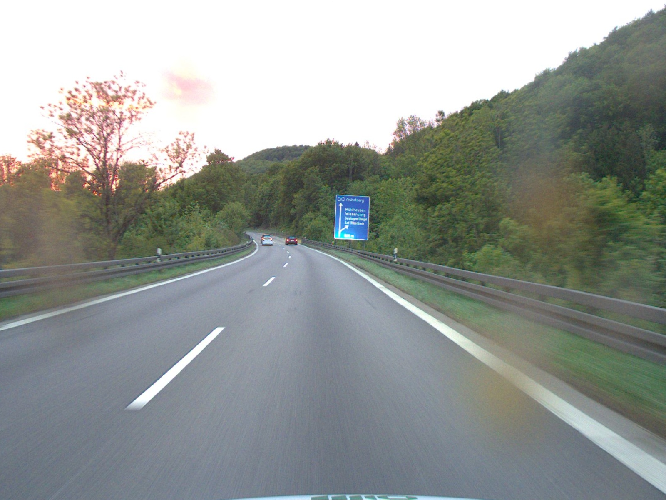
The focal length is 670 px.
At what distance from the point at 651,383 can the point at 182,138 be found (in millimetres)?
47946

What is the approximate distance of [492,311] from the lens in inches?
502

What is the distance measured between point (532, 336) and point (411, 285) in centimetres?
1211

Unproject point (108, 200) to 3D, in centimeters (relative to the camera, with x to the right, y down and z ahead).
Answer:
(-1646, -344, 4918)

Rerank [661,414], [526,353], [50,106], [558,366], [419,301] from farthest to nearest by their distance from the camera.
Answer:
1. [50,106]
2. [419,301]
3. [526,353]
4. [558,366]
5. [661,414]

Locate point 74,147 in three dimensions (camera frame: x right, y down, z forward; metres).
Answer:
(-17.87, -6.78, 46.39)

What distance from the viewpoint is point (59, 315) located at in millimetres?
15003

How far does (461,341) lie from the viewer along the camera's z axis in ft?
35.3

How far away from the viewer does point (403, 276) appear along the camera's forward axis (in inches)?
1028

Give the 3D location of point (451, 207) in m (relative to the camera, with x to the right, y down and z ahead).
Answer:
(7.27, -2.48, 41.15)

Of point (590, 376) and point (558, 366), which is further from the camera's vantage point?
point (558, 366)

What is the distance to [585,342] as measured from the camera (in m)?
8.15

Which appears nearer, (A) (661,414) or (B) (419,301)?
(A) (661,414)

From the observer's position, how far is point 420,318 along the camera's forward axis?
45.8 ft

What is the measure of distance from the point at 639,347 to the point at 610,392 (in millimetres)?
942

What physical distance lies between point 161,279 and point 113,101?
22.4m

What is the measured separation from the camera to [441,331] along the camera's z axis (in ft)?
38.8

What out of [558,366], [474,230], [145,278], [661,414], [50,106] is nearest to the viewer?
[661,414]

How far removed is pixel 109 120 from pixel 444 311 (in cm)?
3806

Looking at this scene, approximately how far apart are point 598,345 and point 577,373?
0.51 metres

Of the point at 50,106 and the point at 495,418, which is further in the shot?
the point at 50,106

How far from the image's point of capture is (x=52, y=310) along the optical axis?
16.1 meters

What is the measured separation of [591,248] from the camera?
2086 cm
